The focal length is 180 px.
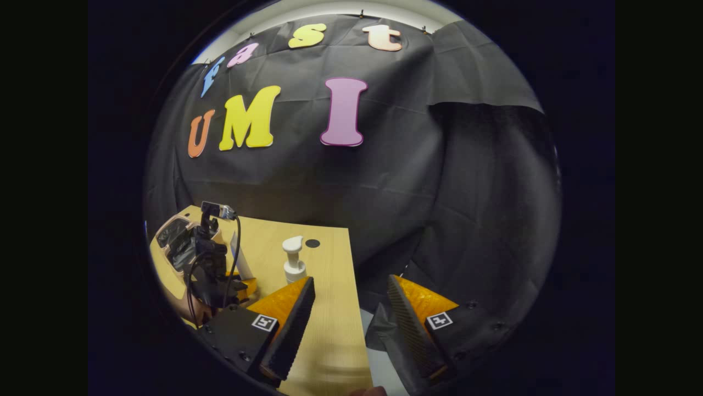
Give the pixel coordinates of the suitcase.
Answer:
(176, 240)

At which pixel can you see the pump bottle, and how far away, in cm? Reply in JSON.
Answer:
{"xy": [294, 260], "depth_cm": 34.8}

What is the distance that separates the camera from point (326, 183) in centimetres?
72.5

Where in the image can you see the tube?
(241, 260)

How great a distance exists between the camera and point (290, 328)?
0.07 m

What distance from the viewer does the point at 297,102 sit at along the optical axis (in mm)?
570

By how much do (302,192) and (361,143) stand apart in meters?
0.33

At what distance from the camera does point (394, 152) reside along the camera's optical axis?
67.4cm

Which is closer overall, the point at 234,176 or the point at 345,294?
the point at 345,294

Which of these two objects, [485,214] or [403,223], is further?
[403,223]

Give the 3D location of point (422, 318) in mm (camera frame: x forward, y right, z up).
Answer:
(79, 41, -66)

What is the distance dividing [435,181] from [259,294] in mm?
818

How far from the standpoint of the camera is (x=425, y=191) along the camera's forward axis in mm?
755

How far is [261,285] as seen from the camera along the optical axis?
42.4 cm

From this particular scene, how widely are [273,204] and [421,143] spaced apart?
27.95 inches

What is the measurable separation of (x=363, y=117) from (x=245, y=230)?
0.71m

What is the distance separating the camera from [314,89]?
54.7 centimetres

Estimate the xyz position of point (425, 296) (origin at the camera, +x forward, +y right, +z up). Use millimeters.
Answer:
(101, 51, -61)

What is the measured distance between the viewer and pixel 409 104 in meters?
0.58
